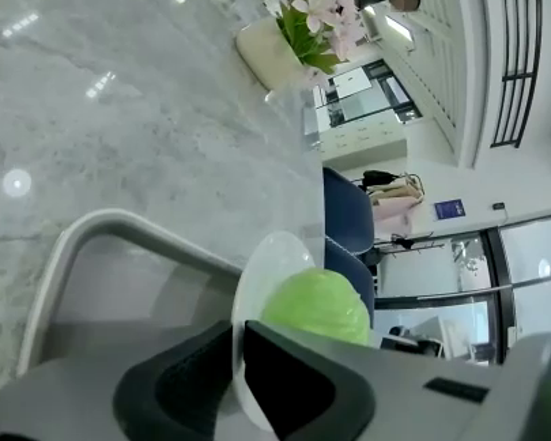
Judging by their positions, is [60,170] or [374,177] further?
[374,177]

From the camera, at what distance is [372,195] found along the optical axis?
3.05 m

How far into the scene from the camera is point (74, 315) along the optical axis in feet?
0.21

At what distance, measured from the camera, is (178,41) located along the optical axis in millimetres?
174

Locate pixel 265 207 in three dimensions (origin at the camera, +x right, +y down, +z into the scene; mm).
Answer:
(-12, -17, 267)

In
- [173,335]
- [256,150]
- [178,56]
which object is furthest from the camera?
[256,150]

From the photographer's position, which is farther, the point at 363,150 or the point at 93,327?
the point at 363,150

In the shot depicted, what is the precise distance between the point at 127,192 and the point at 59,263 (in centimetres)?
7.0

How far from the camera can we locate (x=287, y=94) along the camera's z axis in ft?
1.49

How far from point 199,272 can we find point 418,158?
439.5cm

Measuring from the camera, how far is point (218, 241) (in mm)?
181

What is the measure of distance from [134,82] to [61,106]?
66 mm

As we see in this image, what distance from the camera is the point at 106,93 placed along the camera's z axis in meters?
0.10

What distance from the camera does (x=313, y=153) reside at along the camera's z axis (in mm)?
528

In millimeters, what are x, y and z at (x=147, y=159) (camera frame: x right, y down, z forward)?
(-92, -46, 130)

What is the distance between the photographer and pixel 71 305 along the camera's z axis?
6.4 cm

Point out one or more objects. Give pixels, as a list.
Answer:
- vegetable (317, 304)

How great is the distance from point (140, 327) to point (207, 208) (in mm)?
111
